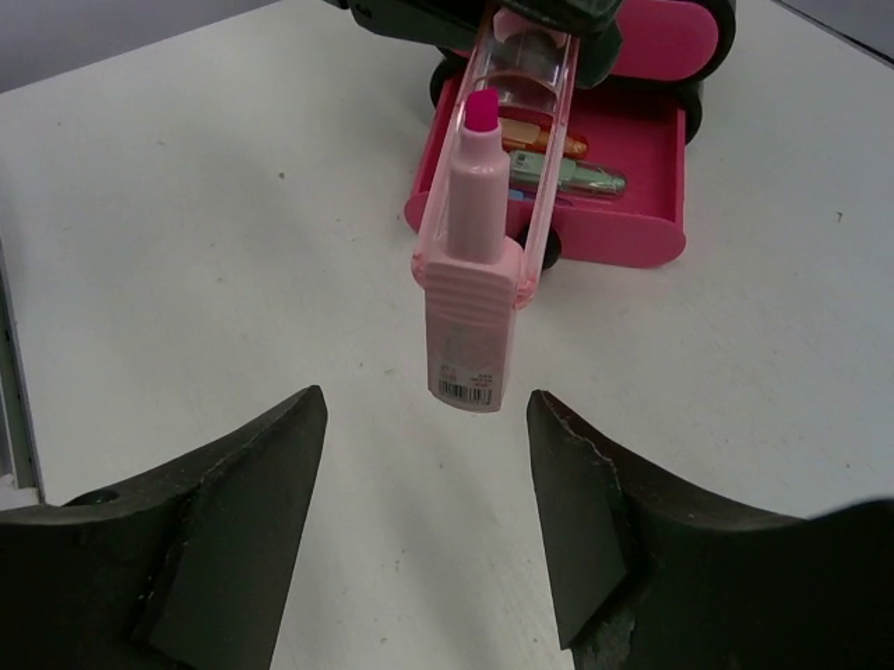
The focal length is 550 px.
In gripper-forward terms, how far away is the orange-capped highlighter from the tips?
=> About 28.8 centimetres, forward only.
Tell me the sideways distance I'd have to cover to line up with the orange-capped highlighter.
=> 6.0 centimetres right or so.
